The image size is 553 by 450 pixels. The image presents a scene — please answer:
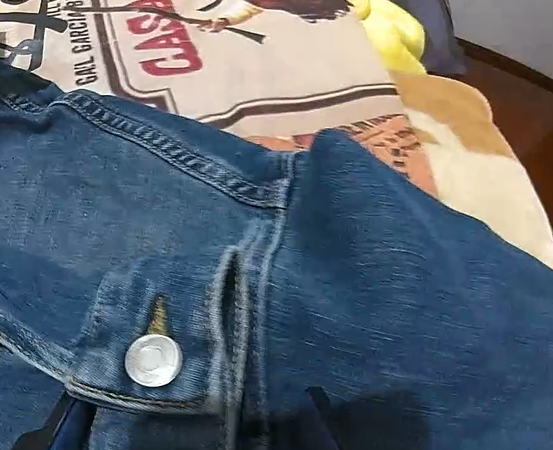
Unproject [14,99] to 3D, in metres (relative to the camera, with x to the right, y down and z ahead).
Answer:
(-0.134, -0.075, 0.168)

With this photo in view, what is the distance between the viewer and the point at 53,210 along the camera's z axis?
5.82 inches

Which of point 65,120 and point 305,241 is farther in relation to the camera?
point 65,120

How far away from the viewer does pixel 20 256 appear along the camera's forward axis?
0.13m

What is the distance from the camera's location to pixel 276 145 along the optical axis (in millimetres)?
195

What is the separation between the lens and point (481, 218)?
19.0cm

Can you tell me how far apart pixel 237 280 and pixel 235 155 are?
0.244 ft

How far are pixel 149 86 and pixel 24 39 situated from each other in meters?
0.11

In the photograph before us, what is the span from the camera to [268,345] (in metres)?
0.12

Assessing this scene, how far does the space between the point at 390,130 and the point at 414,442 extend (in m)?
0.16

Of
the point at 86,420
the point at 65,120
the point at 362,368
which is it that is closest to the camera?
the point at 86,420

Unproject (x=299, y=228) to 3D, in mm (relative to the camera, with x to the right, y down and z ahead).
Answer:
(9, 1, 145)

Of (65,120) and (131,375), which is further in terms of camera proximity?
(65,120)

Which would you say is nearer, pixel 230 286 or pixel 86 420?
pixel 86 420

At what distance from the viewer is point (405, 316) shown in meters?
0.12

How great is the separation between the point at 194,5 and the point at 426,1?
3.869 feet

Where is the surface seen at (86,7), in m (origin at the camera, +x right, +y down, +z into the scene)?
(-0.127, -0.170, 0.231)

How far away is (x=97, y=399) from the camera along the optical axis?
92 mm

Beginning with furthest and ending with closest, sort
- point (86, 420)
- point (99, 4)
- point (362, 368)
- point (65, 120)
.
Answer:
1. point (99, 4)
2. point (65, 120)
3. point (362, 368)
4. point (86, 420)

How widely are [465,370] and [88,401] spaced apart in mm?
126

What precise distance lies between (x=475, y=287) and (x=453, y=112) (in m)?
0.15

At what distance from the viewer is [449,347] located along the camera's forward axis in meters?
0.12

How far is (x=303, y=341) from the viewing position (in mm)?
119
